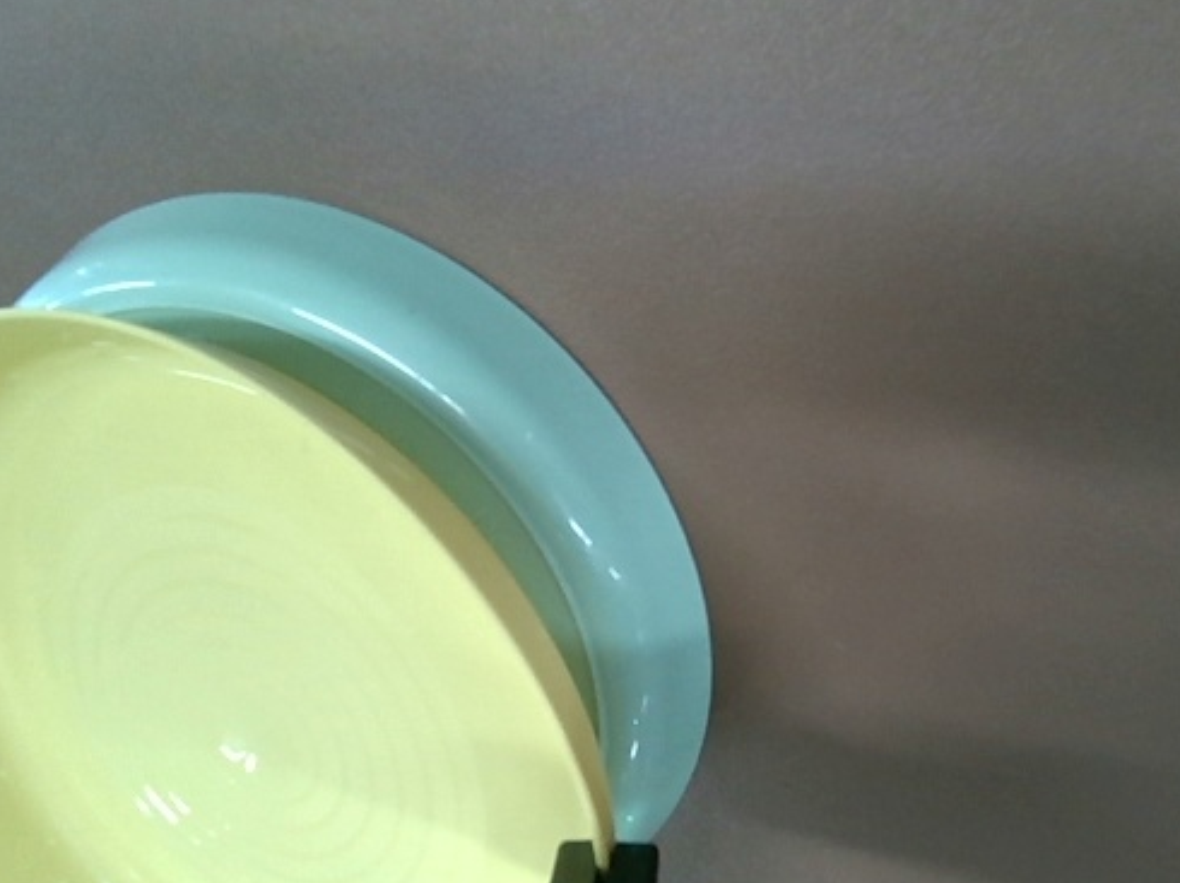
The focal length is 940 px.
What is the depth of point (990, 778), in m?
0.185
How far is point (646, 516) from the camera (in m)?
0.178
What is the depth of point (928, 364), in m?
0.154
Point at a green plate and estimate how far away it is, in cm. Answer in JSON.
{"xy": [598, 537], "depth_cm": 17.5}
